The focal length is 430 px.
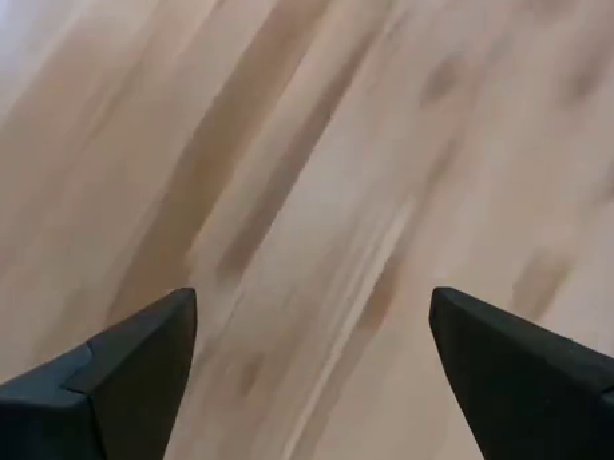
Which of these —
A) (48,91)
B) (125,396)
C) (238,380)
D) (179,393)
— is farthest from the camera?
(48,91)

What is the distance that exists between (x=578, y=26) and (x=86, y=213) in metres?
0.443

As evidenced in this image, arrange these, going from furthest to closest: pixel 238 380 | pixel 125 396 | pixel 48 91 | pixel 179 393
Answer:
pixel 48 91 → pixel 238 380 → pixel 179 393 → pixel 125 396

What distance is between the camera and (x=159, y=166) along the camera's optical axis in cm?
32.5

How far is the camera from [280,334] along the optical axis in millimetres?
309

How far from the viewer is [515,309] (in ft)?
1.093

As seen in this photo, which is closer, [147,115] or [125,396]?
[125,396]

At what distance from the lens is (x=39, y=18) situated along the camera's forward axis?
1.115 feet

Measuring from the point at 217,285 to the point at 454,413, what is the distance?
0.192 meters

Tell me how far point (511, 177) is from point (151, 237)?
0.285 metres

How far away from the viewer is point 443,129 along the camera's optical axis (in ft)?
1.177

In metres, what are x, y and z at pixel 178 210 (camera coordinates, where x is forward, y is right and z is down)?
(0.320, -0.097, -0.015)

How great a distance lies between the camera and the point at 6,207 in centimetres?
30.5

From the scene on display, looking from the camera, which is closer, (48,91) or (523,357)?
(523,357)

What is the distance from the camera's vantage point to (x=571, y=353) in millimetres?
72

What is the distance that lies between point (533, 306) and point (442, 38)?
0.232 m

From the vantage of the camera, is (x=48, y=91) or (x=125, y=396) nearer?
(x=125, y=396)

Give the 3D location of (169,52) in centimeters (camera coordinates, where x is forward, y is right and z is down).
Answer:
(34.6, -11.3, -14.4)

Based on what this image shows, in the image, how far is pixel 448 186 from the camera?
1.143 ft

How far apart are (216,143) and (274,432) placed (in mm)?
216

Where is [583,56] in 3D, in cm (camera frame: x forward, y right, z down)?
(38.8, 23.9, -15.0)

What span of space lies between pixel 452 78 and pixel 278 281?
0.734ft

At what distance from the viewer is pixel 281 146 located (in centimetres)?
34.0
